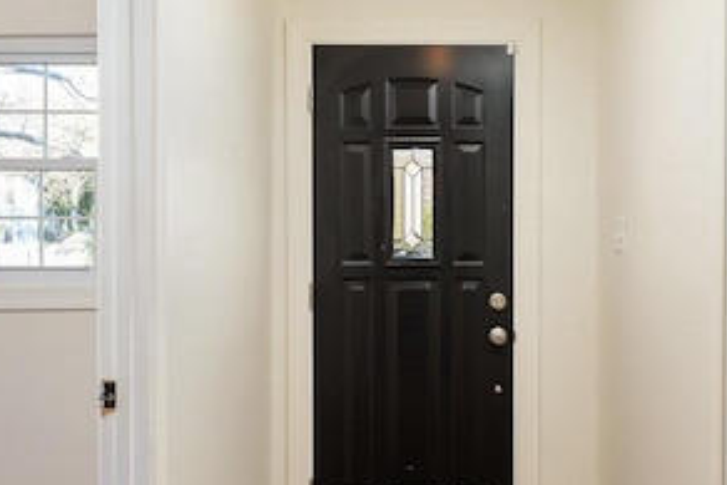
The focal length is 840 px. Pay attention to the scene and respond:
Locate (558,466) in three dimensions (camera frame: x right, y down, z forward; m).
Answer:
(0.81, 0.93, 3.46)

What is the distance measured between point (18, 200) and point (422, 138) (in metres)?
1.72

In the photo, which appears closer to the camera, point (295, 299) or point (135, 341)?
point (135, 341)

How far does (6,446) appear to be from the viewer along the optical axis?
3549 millimetres

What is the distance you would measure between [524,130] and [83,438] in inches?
86.3

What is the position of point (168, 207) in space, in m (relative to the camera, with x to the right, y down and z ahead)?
(-0.46, -0.08, 2.06)

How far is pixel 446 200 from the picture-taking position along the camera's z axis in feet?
11.3

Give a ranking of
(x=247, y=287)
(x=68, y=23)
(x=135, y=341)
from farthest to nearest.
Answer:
(x=68, y=23)
(x=247, y=287)
(x=135, y=341)

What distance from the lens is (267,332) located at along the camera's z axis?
131 inches

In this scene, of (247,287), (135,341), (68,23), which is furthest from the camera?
(68,23)

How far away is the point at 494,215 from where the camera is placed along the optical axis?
11.3ft

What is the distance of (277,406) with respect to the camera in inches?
137

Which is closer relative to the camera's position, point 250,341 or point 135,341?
point 135,341

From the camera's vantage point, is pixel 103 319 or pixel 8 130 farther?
pixel 8 130

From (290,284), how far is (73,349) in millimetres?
918

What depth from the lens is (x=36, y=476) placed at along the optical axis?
3.54 metres

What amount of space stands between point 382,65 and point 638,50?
1097mm

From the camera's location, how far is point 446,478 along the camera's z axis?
3474 millimetres

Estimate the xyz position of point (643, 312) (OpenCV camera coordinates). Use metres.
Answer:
(0.90, 0.22, 2.65)

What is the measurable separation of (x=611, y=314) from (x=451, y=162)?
2.90 ft

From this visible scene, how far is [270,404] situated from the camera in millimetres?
3405

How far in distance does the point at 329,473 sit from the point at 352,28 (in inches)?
72.0

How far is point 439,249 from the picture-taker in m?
3.46
